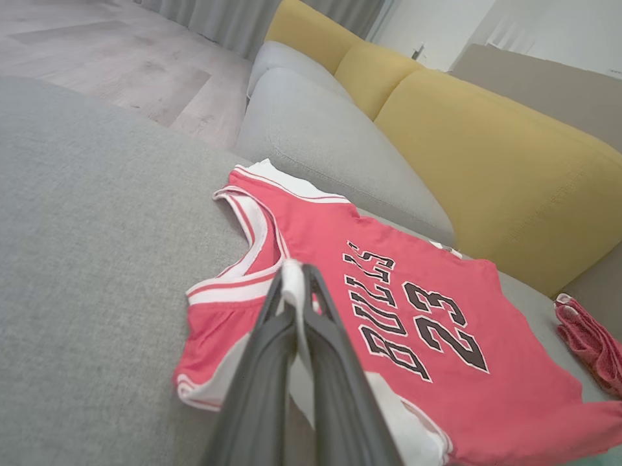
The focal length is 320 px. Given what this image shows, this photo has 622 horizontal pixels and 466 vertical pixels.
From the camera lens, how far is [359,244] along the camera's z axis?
367 millimetres

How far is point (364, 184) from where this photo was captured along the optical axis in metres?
0.72

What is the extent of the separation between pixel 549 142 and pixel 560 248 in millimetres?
256

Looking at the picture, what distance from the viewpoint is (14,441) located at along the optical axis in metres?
0.12

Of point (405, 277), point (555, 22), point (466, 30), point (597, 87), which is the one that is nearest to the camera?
point (405, 277)

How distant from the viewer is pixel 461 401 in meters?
0.25

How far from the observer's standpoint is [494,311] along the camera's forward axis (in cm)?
40.5

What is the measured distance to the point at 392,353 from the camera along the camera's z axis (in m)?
0.25

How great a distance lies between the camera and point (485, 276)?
488 mm

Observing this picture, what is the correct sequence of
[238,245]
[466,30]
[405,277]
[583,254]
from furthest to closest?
1. [466,30]
2. [583,254]
3. [405,277]
4. [238,245]

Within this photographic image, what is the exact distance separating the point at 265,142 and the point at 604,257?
0.92 m

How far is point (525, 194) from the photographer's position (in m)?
0.76

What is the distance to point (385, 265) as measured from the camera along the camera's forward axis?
0.36m

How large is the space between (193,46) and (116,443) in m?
3.15

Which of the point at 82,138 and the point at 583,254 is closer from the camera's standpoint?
the point at 82,138

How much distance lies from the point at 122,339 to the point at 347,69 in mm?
2621

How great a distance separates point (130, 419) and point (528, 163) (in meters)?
0.93

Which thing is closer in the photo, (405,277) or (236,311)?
(236,311)

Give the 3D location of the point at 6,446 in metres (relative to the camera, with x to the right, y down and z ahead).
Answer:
(-0.125, 0.088, 0.114)

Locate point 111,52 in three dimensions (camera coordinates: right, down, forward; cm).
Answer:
(-105.0, -95.8, 162.1)

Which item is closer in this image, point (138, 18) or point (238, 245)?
point (238, 245)

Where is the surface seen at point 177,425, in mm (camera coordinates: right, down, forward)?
(-67, 97, 150)

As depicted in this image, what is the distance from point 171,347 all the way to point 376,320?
16.8 centimetres
